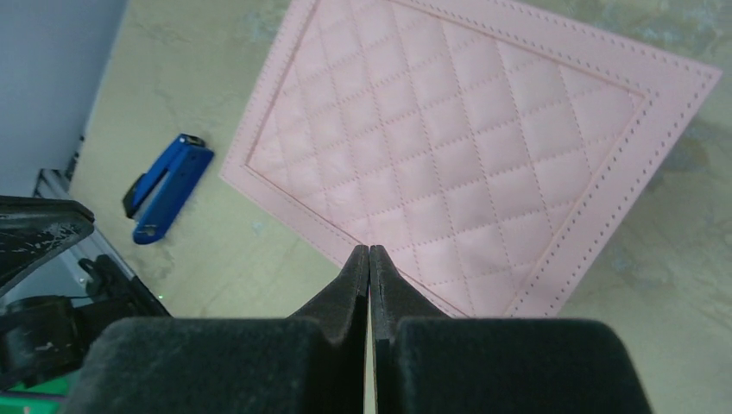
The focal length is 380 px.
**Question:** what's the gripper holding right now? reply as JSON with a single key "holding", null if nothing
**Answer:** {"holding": null}

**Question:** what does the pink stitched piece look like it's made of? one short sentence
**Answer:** It looks like padded leather or faux leather.

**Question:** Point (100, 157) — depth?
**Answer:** 53 centimetres, roughly.

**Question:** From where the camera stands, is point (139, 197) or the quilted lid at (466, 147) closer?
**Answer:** The quilted lid at (466, 147), I think.

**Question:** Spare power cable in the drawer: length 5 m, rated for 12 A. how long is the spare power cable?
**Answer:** 5 m

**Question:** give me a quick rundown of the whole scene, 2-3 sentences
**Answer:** A pale pink rectangular piece with diamond quilting and a stitched border lies at an angle on a mottled greenish-grey surface. A blue stapler sits to its left. Dark gripper parts show at the bottom, with more black hardware and a bit of green at the lower left.

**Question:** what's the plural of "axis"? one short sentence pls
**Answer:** The plural of "axis" is "axes".

